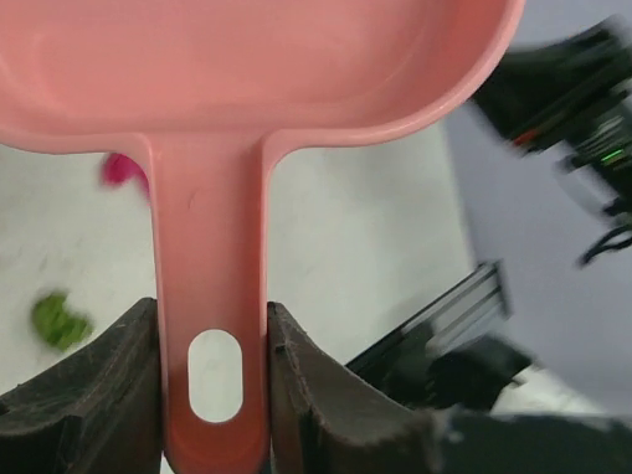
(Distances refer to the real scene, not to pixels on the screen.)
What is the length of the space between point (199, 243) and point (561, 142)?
1.343 feet

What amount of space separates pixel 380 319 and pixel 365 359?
58 millimetres

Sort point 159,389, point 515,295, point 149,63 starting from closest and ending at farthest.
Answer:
point 159,389 < point 149,63 < point 515,295

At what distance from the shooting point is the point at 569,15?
714 mm

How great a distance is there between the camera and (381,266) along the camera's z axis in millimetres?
682

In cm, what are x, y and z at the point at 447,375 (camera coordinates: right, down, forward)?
(13.6, 14.6, 59.0)

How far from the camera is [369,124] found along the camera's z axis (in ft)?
0.389

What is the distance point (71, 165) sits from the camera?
399 millimetres

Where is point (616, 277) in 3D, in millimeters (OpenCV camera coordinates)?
(393, 54, 777)

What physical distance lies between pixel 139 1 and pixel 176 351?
8.6 centimetres

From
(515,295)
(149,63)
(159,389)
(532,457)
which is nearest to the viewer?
(532,457)

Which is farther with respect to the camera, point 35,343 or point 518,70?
point 518,70

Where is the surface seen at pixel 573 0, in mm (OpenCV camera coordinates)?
(306, -286, 707)

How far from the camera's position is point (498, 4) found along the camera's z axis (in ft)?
0.398

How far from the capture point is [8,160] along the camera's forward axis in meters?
0.363

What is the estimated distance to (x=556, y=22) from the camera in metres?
0.725

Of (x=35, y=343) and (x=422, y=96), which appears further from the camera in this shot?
(x=35, y=343)

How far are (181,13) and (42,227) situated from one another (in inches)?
12.02

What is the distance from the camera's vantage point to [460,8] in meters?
0.132

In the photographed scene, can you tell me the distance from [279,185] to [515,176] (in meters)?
0.403

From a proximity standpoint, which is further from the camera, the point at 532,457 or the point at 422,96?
the point at 422,96

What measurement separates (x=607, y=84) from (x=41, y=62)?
0.407 meters

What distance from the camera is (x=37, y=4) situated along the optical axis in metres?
0.126
